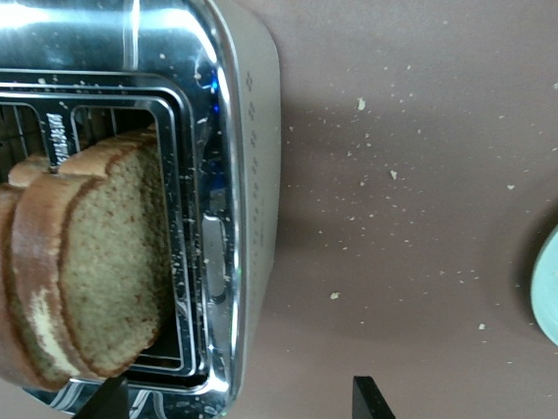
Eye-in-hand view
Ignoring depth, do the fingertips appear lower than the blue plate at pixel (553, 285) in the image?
yes
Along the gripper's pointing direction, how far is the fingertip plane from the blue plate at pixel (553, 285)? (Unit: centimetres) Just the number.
17.9
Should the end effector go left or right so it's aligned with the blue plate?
right
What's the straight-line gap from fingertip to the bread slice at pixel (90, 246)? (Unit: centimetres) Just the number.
8.5
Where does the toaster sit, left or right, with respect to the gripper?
left
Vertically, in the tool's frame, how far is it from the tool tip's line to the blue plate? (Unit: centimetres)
0.6 up
